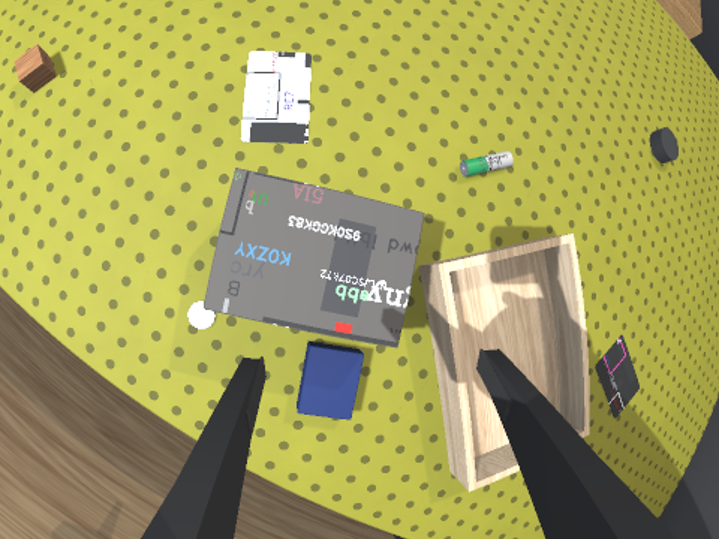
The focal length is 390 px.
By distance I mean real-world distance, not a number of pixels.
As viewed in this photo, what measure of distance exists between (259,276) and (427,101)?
220mm

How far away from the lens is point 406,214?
230mm

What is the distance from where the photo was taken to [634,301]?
370 millimetres

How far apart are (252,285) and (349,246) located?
0.196ft

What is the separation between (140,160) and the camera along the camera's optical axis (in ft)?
0.880

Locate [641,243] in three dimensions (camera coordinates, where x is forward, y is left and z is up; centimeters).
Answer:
(37.5, -33.3, 2.8)

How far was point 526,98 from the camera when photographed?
342 millimetres

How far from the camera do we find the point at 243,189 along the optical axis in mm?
211

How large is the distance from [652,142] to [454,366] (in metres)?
0.394

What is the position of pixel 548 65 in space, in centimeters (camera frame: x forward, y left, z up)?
(35.2, -21.1, 22.0)

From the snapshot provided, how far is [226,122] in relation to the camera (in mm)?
283

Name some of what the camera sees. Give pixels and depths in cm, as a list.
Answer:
- box [313, 259]: 21.9 cm
- block [330, 381]: 27.6 cm
- card [277, 98]: 29.1 cm
- cube [35, 69]: 22.0 cm
- coin [201, 316]: 27.6 cm
- tray [516, 322]: 33.0 cm

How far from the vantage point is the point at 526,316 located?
332 mm

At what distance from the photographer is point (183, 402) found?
27.3cm
